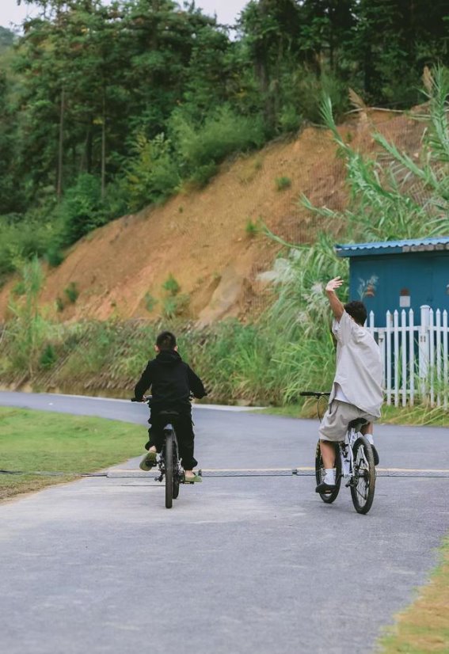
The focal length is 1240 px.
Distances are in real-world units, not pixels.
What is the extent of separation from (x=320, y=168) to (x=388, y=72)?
11.9 ft

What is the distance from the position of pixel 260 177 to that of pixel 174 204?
4212mm

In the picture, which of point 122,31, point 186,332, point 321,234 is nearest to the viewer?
point 321,234

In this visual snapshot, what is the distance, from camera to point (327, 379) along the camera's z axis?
2148 centimetres

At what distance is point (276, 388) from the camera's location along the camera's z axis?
961 inches

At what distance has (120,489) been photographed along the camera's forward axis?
475 inches

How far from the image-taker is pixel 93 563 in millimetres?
7777

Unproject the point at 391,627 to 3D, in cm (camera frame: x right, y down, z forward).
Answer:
(82, 148, 609)

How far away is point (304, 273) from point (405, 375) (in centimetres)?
459

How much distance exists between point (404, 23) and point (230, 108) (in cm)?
777

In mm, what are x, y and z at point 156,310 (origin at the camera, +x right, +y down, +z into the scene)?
(-2099, -500, 38219)

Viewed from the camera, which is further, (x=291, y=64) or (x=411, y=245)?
(x=291, y=64)

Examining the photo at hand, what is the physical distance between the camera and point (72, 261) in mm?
46844

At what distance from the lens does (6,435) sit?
777 inches

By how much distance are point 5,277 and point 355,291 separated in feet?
94.9

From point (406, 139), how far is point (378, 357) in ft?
93.9

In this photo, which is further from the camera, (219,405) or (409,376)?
(219,405)

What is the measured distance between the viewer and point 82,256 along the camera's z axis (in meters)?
46.4

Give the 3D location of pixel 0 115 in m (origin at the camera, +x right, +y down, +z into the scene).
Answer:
(-11.47, -10.80, 63.47)

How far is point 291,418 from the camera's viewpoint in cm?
2108

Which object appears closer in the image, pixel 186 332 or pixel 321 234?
pixel 321 234

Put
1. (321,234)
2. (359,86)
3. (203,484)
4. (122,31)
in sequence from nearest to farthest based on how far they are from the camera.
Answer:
(203,484) < (321,234) < (359,86) < (122,31)

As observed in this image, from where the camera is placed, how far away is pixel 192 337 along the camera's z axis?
96.5ft
